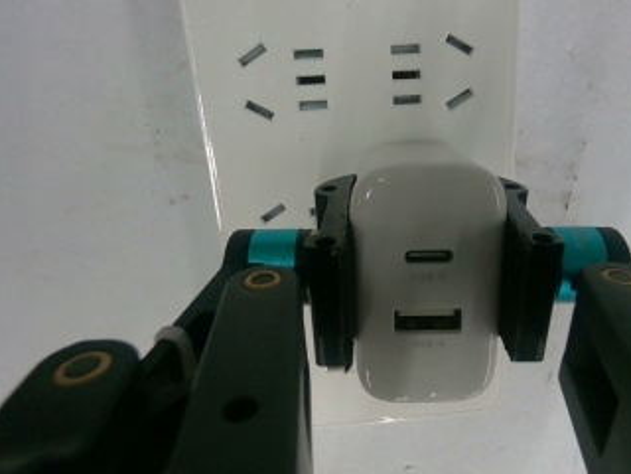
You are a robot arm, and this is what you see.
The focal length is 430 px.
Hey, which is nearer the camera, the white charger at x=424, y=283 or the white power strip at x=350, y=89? the white charger
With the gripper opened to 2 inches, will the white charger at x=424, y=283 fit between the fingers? yes
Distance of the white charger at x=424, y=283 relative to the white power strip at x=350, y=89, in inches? about 2.2 inches
